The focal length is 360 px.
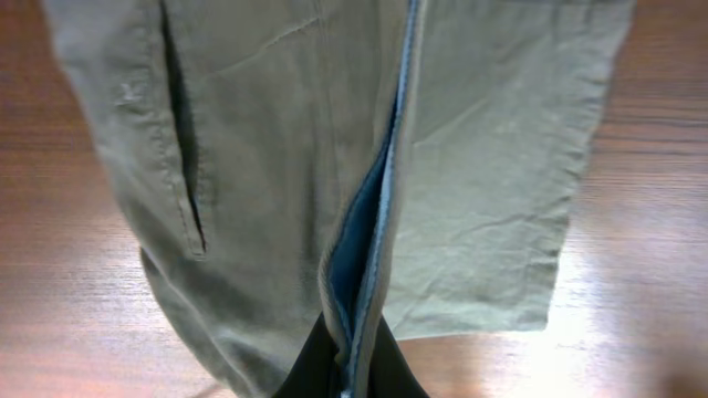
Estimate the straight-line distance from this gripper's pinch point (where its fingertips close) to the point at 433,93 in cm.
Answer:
18.8

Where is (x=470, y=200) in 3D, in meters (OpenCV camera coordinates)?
(0.087, 0.000, 0.271)

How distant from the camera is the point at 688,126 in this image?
0.239 m

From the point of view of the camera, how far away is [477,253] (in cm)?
28.8

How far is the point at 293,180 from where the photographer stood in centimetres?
26.1

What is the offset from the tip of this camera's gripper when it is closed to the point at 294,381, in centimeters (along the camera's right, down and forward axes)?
(-0.9, -0.3, -3.6)

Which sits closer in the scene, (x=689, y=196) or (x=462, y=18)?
(x=462, y=18)

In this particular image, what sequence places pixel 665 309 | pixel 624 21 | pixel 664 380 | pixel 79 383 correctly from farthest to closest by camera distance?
pixel 79 383 → pixel 664 380 → pixel 665 309 → pixel 624 21

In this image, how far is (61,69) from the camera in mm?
249

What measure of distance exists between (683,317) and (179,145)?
0.428 metres

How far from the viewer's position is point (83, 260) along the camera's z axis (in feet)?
1.029

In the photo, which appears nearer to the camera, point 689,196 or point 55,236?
point 689,196

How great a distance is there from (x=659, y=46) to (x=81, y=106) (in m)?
0.392

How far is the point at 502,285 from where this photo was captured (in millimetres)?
297

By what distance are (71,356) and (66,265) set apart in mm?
116

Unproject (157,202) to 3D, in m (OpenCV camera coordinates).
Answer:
(-0.155, 0.002, 0.280)

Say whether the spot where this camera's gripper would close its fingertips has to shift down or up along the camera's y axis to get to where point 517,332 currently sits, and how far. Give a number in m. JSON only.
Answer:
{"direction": "down", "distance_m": 0.083}

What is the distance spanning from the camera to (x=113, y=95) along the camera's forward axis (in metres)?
0.253

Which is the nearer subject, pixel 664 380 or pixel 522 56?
pixel 522 56

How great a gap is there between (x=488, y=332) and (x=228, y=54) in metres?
0.305

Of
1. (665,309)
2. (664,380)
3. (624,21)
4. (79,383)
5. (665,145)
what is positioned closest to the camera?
(624,21)

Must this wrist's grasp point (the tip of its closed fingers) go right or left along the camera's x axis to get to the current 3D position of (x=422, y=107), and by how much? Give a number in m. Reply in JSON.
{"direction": "right", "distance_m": 0.046}

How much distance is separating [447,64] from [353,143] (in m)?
0.080

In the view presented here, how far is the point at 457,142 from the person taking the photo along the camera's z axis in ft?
0.832

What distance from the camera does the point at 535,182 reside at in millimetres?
261

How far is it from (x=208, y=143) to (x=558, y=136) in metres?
0.247

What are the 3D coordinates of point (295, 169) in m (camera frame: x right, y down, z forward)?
(-0.043, -0.022, 0.258)
